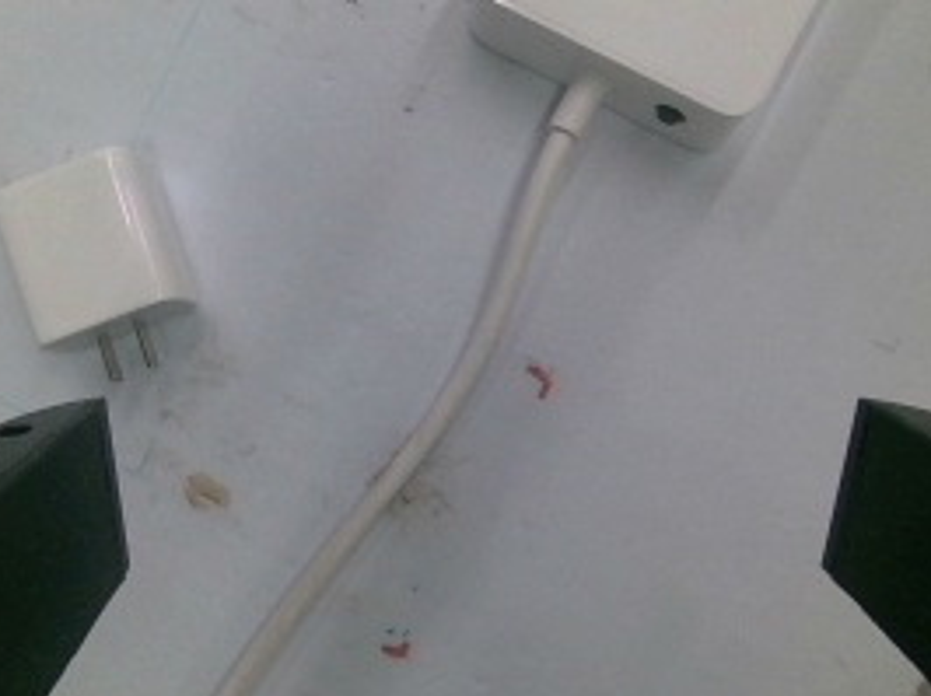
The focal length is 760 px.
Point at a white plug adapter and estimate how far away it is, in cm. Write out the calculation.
Position in the image: (89, 229)
Edges: (25, 294), (181, 240)
Apparent size = sqrt((181 - 25)^2 + (294 - 240)^2) = 165 px
True size: about 4.8 cm
Depth = focal length * true size / apparent size = 760 * 4.8 / 165 = 22.1 cm
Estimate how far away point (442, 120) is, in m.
0.23
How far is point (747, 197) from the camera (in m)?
0.23
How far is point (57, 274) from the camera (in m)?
0.22
